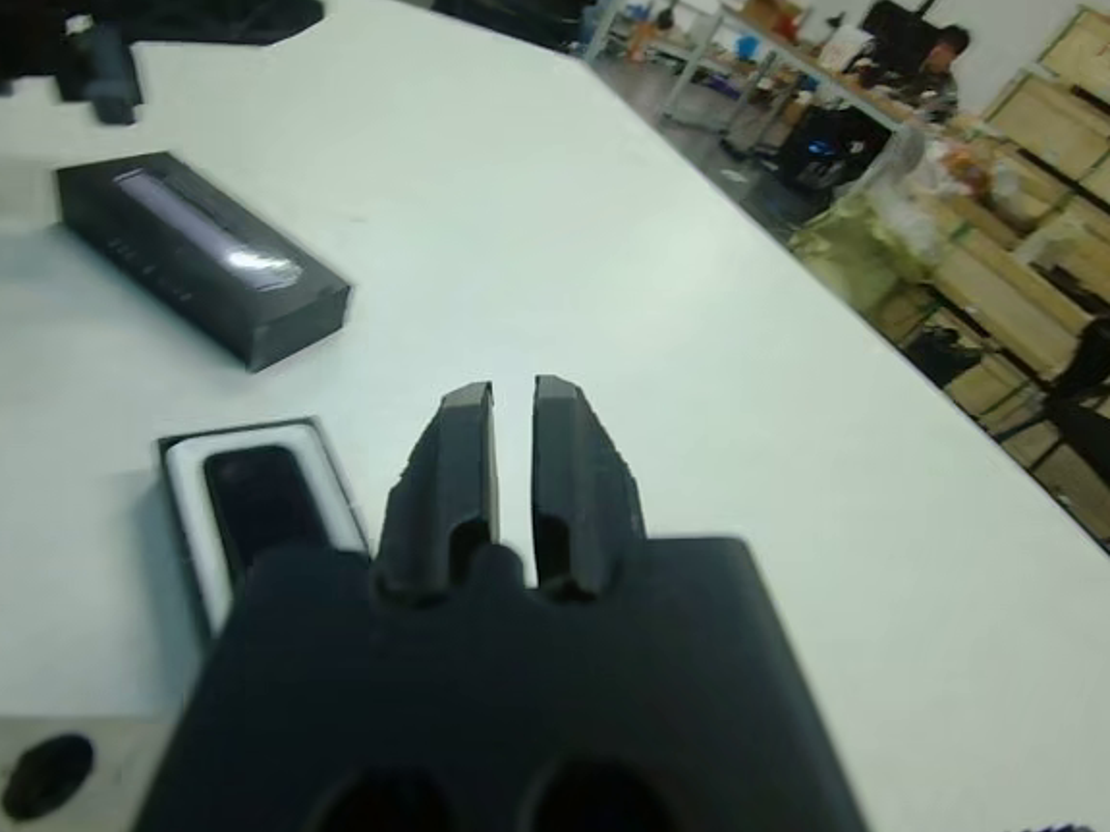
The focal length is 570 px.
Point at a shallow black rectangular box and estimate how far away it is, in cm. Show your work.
Location: (207, 257)
Endpoints: (89, 165), (317, 340)
Apparent size = sqrt((317 - 89)^2 + (340 - 165)^2) = 287 px
Physical size: about 11.5 cm
Distance = focal length * physical size / apparent size = 570 * 11.5 / 287 = 22.8 cm
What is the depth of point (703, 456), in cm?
30.2
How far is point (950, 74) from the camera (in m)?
3.10
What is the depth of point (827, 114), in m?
3.62
